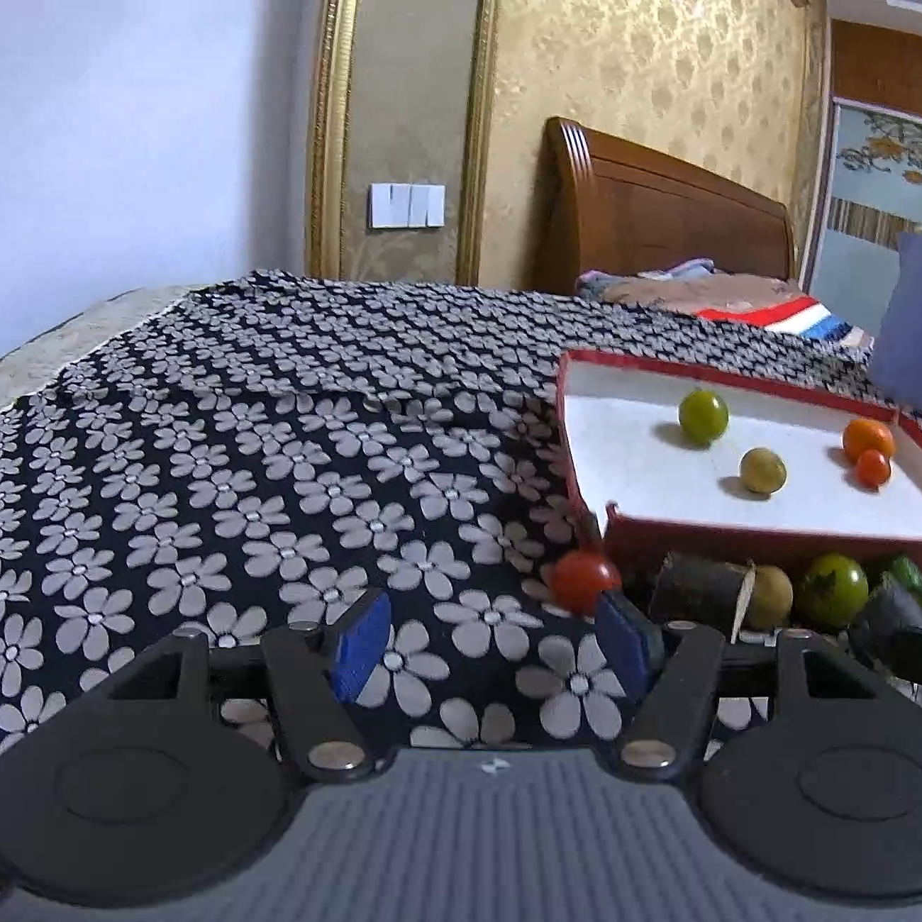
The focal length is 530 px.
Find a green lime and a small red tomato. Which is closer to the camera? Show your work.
Green lime: at (701, 411), depth ≈ 32.4 cm
Small red tomato: at (579, 577), depth ≈ 20.0 cm
Depths: 20.0 < 32.4
Answer: small red tomato
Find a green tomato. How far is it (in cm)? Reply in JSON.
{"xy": [835, 587], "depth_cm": 19.0}
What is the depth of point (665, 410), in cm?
37.3
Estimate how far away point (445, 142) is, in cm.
94.8
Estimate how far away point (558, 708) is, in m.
0.16
